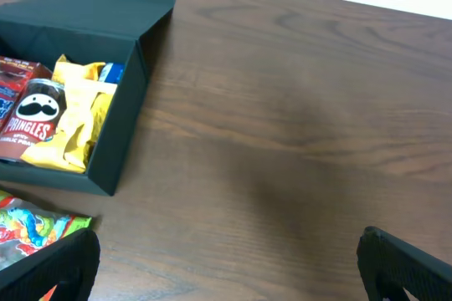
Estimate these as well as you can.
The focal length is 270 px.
Would the gripper have to move left or right to meet the box @ (122, 117)?

left

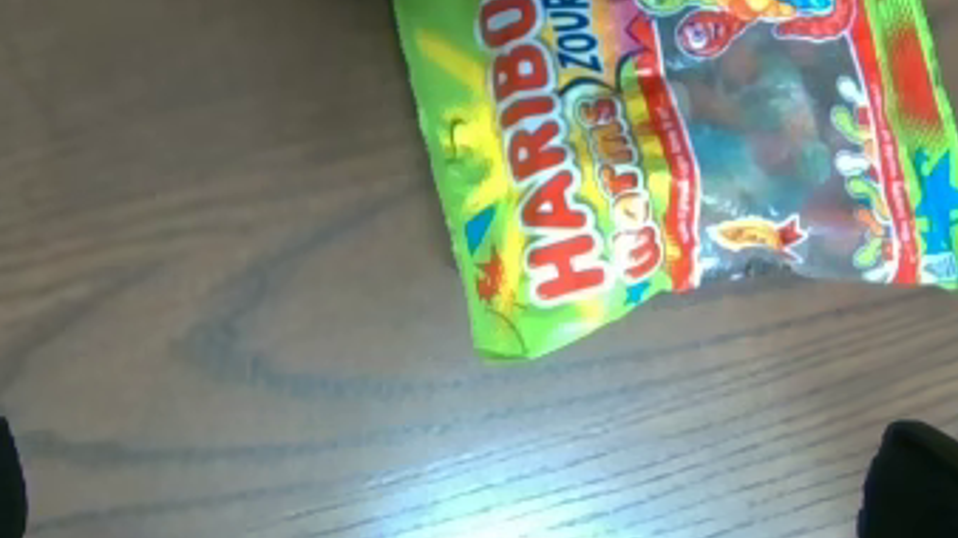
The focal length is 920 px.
Would the gripper have to move left or right to meet the bag @ (712, 128)?

right

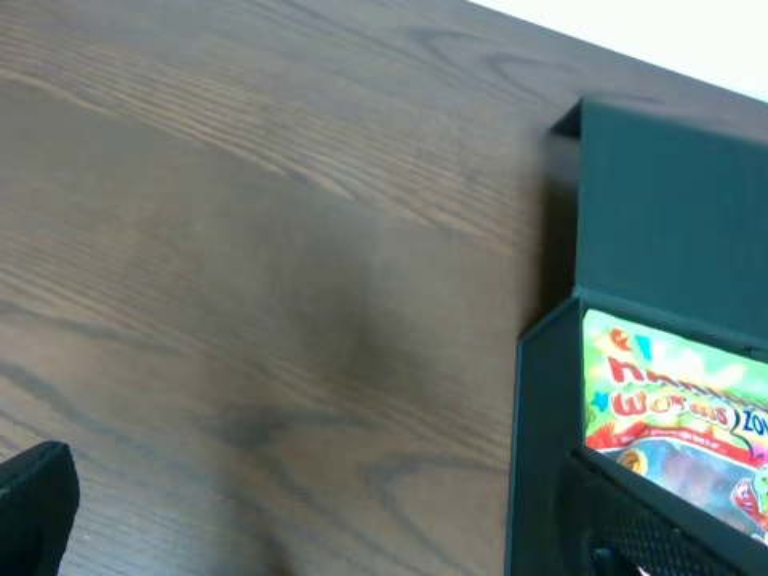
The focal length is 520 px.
Would the gripper have to move left or right to meet the container @ (548, 399)?

right

